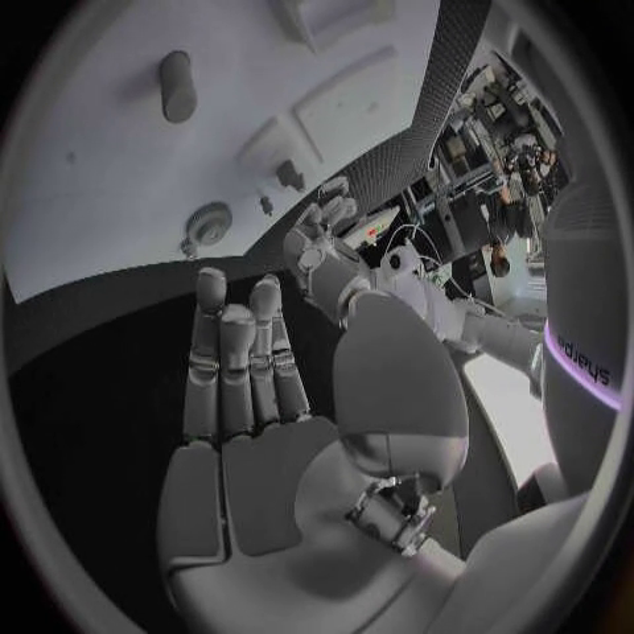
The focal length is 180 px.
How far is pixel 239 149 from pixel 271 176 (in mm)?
63

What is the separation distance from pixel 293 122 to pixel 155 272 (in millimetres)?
253

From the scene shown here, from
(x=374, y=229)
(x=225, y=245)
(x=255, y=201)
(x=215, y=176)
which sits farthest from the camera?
(x=374, y=229)

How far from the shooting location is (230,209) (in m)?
0.202

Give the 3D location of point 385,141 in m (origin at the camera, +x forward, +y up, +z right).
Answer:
(0.233, 0.240, 0.124)

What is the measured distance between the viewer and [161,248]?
6.72 inches

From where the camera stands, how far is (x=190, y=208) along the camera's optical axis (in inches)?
6.08

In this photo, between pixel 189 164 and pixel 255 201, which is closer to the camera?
pixel 189 164

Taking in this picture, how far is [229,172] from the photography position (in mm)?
148

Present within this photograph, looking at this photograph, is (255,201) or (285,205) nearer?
(255,201)

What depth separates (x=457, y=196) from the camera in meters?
0.849

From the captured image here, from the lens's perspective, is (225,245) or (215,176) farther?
(225,245)

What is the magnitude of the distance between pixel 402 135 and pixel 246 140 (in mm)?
273

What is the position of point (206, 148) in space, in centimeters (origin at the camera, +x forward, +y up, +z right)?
(10.9, 11.4, -9.0)

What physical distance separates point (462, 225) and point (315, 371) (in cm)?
134.0

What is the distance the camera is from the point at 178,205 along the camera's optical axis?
13.9 cm

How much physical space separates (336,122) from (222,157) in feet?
0.411

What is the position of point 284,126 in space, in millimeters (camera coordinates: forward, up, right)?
(132, 147, -27)

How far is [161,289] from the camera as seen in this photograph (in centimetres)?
25.5

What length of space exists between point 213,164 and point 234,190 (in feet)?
0.163

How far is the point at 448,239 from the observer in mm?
935

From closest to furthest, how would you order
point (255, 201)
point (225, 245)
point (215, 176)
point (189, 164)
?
1. point (189, 164)
2. point (215, 176)
3. point (255, 201)
4. point (225, 245)

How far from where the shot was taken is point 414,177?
0.454 meters
